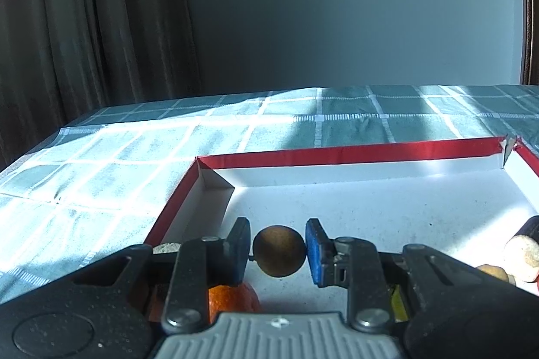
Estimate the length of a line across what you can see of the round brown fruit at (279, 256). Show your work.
True span ≈ 2.3 cm
Edges: (279, 225), (279, 277)
Span in the image = 277 - 225 = 52 px
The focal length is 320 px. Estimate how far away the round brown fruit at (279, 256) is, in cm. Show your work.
Distance = focal length × true span / span in the image = 320 × 2.3 / 52 = 14.2 cm
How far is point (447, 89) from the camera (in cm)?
54.2
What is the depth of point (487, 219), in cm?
22.0
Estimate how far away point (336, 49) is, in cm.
108.3
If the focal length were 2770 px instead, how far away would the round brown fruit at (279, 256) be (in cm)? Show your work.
Distance = focal length × true span / span in the image = 2770 × 2.3 / 52 = 122.5 cm
